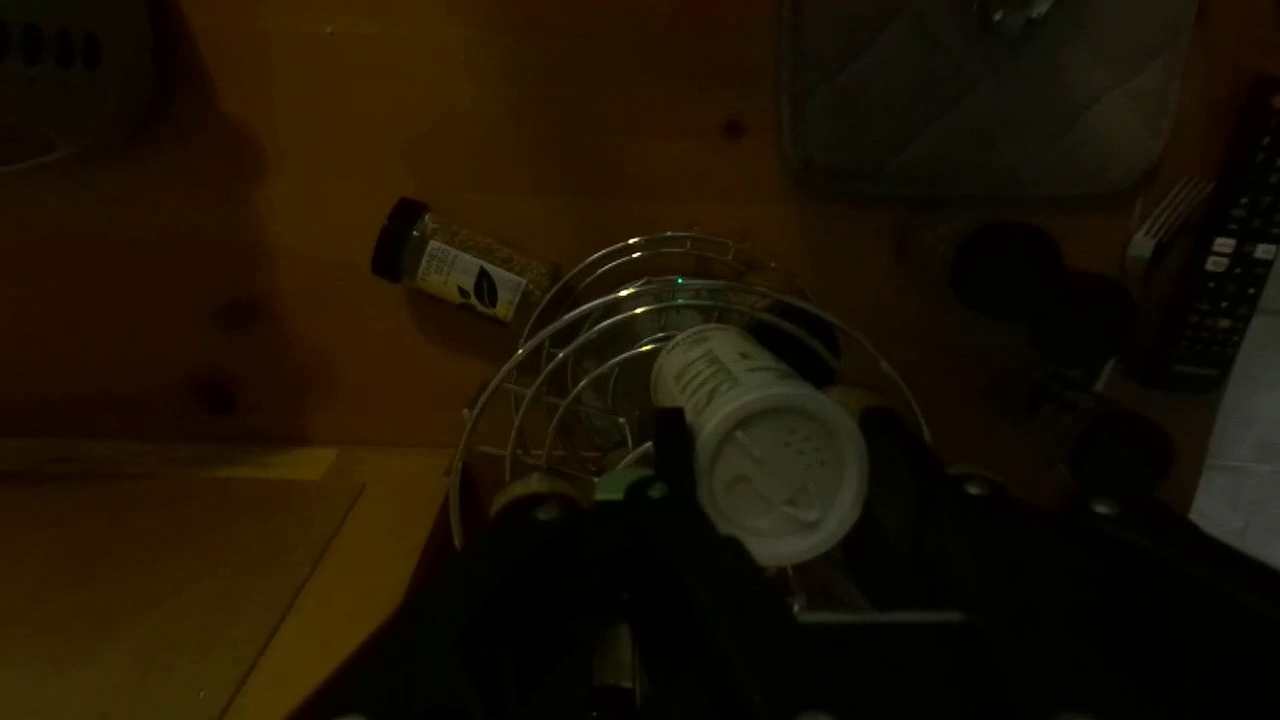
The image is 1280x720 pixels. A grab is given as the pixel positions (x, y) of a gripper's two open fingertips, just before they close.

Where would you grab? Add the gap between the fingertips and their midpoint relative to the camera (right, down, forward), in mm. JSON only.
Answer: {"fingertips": [[1044, 479], [1138, 385]], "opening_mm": 66, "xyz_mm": [232, 36, 382]}

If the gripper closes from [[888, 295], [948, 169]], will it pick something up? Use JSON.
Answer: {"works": false, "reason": "slips"}

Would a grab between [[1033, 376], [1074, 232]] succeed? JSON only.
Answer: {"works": true}

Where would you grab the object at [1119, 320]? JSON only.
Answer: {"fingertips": [[976, 336], [1057, 230]]}

